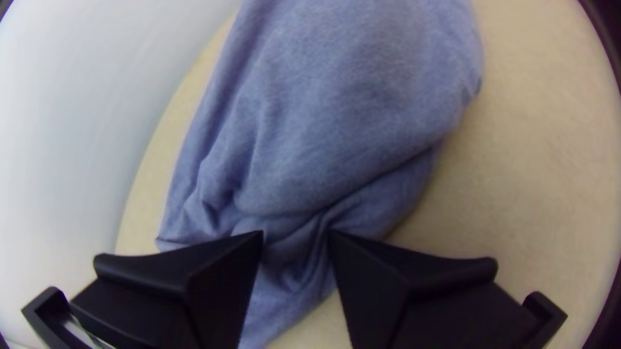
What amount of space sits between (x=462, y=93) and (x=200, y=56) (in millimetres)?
375

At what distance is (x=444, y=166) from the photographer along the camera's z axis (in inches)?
3.86

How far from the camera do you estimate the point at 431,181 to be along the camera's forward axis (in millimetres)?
100

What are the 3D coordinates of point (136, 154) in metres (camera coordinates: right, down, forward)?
(-0.306, -0.047, 0.350)

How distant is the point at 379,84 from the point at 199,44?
423 mm

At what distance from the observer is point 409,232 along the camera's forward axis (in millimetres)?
98

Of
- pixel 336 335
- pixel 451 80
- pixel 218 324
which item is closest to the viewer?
pixel 218 324

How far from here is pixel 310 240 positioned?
107mm

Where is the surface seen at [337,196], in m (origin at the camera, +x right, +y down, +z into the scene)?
(0.019, 0.008, 0.101)

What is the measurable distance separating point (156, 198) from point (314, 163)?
0.813ft

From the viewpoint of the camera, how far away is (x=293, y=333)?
0.113 metres

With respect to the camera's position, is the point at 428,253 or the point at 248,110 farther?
the point at 248,110

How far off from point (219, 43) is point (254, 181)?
0.956 feet

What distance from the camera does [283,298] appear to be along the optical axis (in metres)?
0.113

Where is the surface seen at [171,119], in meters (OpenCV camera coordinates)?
(-0.187, -0.091, 0.294)

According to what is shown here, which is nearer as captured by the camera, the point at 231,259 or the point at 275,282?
the point at 231,259

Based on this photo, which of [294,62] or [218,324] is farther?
[294,62]

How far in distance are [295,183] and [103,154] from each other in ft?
1.338

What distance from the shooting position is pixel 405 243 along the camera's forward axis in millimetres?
98

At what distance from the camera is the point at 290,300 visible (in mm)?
111

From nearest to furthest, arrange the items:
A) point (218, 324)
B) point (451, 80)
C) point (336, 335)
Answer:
point (218, 324) < point (451, 80) < point (336, 335)

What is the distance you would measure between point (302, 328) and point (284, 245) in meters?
0.057

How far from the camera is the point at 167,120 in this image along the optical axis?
11.94 inches
